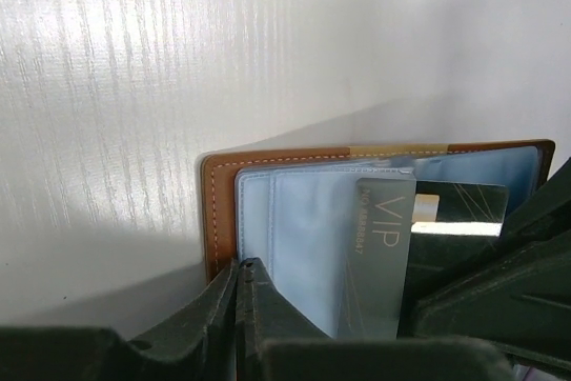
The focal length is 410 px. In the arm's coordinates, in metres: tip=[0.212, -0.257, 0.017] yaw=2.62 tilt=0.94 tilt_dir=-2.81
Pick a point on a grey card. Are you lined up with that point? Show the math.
Grey card: pixel (379, 264)
Spot straight below the gripper: (237, 267)
Offset right in the image ≈ 0.045 m
Offset up in the image ≈ -0.003 m
Image right, in the arm's axes = (cos(yaw), sin(yaw)) = (cos(2.62), sin(2.62)) = (-0.867, 0.498)
Image up, in the arm's axes = (-sin(yaw), cos(yaw)) = (-0.498, -0.867)
Move = offset right × image right + offset up × image up = 0.045 × (-0.867, 0.498) + (-0.003) × (-0.498, -0.867) = (-0.038, 0.025) m
New position = tip + move = (0.212, -0.257) + (-0.038, 0.025) = (0.174, -0.232) m
Distance to move = √((-0.038)² + 0.025²) = 0.045 m
Lined up (within 0.02 m)? 0.045 ≥ 0.02, so no
